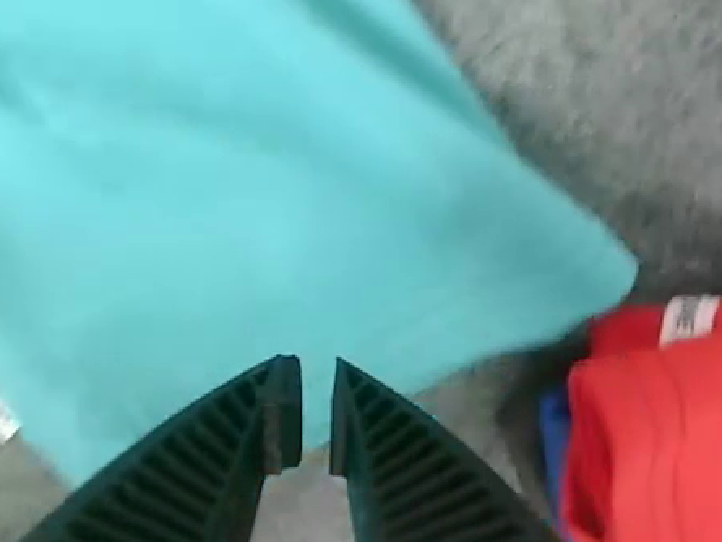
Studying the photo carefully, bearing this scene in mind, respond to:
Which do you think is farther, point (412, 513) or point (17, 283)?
point (17, 283)

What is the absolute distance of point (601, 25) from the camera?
167mm

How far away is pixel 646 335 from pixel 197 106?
11.4 centimetres

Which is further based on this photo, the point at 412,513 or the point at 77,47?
the point at 77,47

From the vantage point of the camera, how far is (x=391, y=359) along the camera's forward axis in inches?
7.74

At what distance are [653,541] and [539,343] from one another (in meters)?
0.06

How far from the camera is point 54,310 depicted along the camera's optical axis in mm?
185

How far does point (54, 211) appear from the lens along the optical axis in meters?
0.17

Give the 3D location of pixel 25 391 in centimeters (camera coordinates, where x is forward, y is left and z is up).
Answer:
(19.4, 8.9, -3.2)

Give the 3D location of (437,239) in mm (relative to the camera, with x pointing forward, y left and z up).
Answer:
(184, -19, 8)

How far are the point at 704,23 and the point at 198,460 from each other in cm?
14.7

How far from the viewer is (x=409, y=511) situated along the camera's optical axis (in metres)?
0.09

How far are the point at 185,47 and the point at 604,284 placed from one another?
0.12 m

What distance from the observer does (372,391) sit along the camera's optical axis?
0.399 ft

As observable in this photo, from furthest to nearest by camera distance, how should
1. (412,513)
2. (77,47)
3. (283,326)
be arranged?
(283,326) > (77,47) > (412,513)

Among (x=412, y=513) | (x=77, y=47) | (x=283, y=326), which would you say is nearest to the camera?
(x=412, y=513)

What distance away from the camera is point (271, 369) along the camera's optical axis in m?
0.13

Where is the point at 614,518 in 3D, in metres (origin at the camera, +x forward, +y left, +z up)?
(0.156, -0.053, -0.052)

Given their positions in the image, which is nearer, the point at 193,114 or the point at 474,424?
the point at 193,114

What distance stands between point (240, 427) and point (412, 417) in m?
0.03

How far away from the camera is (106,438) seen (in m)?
0.20

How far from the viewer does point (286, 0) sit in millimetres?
160

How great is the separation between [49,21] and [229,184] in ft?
0.17
